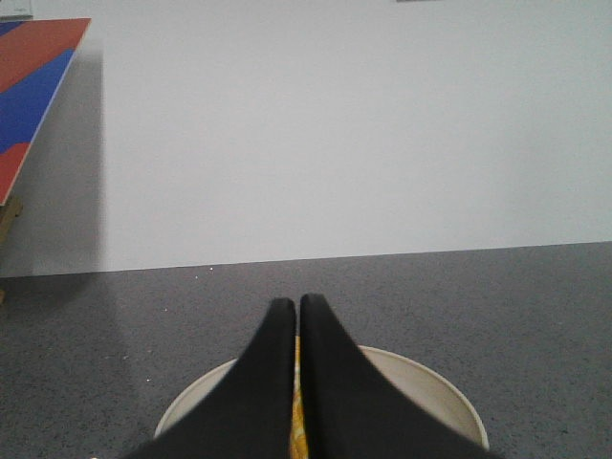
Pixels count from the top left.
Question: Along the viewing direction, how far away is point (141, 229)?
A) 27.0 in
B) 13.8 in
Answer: A

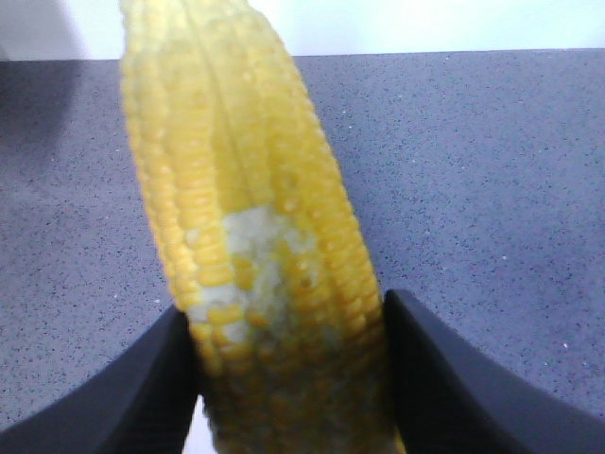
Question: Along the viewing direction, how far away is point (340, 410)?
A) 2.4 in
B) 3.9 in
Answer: B

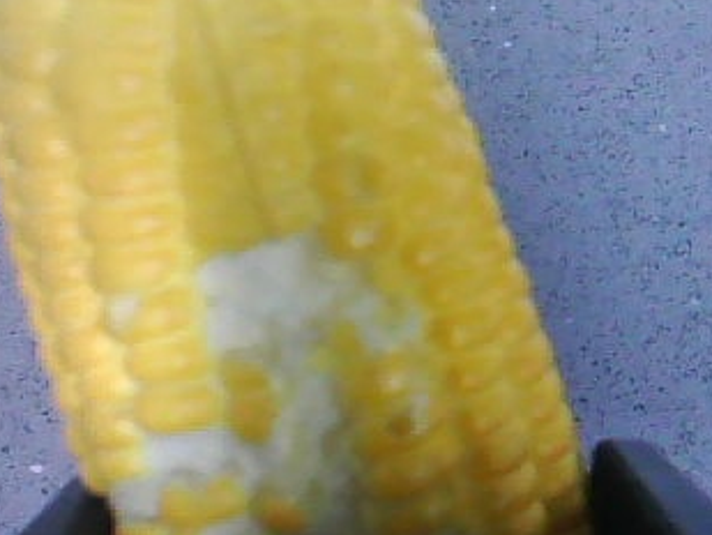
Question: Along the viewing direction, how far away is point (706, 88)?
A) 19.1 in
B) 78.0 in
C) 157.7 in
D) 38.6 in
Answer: A

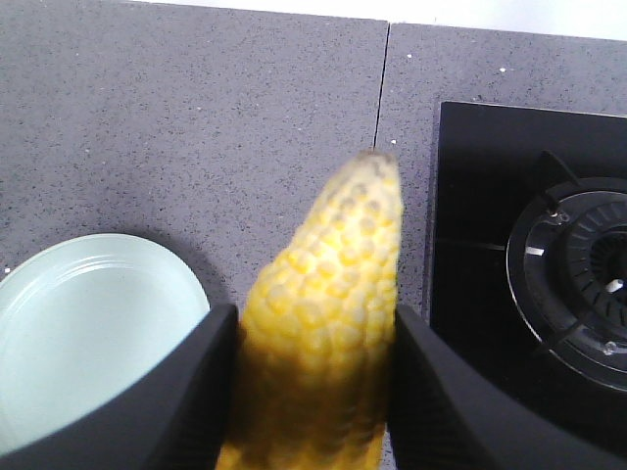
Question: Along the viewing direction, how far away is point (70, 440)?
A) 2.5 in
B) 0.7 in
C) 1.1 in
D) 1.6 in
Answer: A

